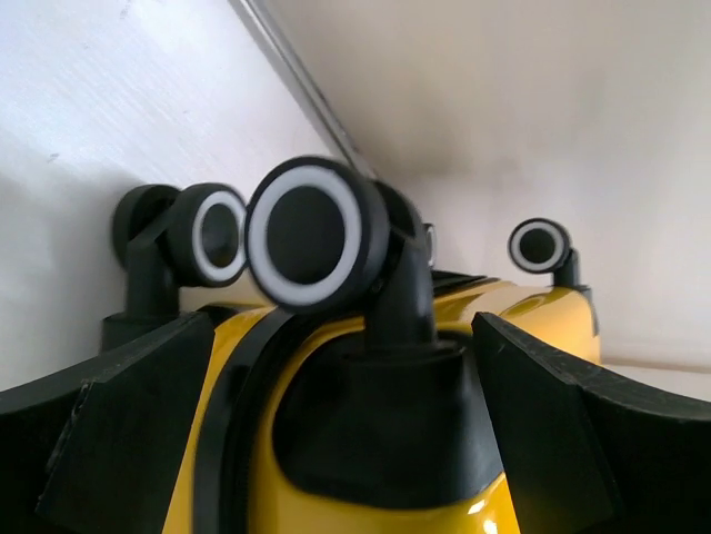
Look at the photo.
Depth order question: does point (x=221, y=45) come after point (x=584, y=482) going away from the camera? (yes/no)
Yes
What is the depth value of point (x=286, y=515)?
130 mm
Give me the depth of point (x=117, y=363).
96 mm
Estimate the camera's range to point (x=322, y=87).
399 mm
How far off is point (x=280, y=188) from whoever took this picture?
145 mm
